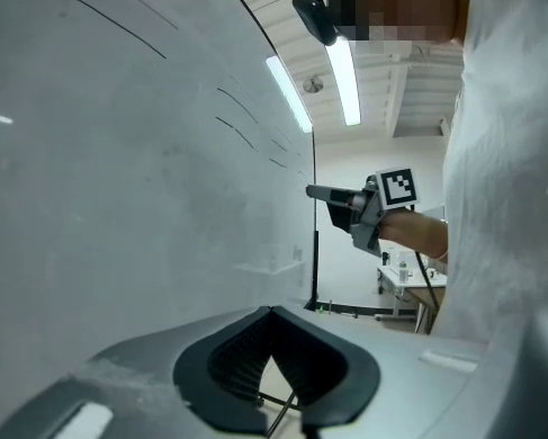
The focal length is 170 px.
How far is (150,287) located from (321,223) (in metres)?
2.61

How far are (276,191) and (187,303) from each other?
300 millimetres

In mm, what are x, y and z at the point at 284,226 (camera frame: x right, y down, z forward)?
(26, 19, 439)

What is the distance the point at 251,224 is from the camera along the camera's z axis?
0.979 feet

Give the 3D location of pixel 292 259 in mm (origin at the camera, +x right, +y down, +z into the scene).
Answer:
(53, 117, 489)

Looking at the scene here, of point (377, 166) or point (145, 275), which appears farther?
point (377, 166)

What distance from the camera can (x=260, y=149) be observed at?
0.33 meters

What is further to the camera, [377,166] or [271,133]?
[377,166]

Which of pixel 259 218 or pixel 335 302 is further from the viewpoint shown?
pixel 335 302

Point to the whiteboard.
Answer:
(104,177)

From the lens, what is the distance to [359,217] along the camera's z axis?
295 mm

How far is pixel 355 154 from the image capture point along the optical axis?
2588 millimetres

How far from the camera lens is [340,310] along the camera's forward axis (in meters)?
2.26

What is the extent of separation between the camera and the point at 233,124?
0.829ft

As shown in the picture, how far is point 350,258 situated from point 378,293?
64.2 cm

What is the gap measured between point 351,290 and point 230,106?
2629 mm

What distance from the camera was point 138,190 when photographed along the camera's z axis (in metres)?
0.13

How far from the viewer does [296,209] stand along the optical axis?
53.3cm
